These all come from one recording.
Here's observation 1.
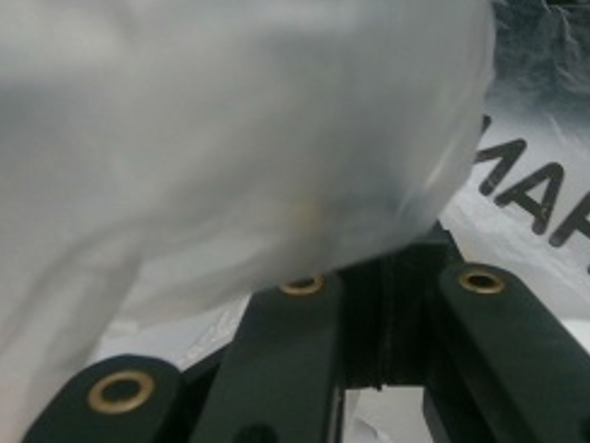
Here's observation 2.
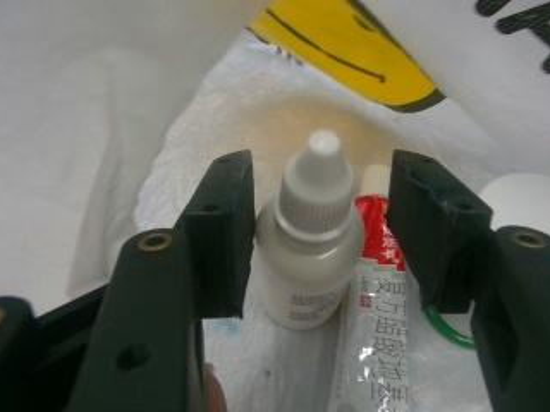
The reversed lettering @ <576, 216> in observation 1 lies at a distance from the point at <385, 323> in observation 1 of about 17.9 cm.
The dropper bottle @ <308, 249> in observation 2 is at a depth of 9.4 cm.
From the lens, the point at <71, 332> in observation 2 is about 6.7 cm away.
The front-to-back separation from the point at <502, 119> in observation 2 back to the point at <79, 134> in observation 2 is 5.1 cm.
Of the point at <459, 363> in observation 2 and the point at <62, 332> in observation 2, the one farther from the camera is the point at <459, 363> in observation 2.
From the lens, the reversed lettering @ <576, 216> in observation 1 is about 22.6 cm away.
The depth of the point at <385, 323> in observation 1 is 8.7 cm.
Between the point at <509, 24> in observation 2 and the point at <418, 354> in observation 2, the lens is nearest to the point at <509, 24> in observation 2.
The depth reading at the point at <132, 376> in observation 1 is 6.3 cm.
